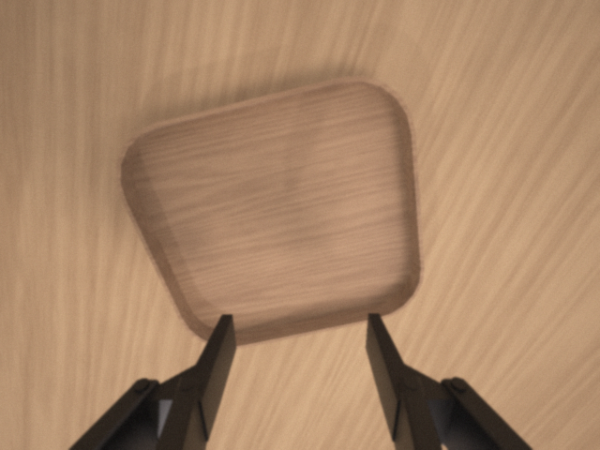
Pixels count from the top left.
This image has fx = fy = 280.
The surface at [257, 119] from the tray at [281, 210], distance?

0.049 metres

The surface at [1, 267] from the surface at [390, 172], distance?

0.236 metres

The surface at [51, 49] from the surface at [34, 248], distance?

0.110 metres

